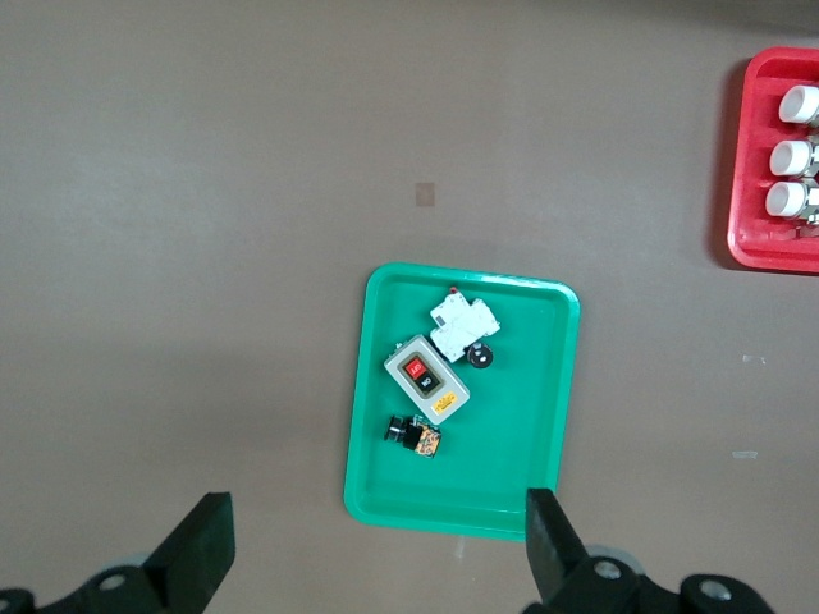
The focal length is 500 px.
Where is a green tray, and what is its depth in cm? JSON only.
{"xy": [502, 441], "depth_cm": 64.1}
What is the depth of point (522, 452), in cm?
64.1
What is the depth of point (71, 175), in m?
0.61
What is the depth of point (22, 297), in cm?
62.4
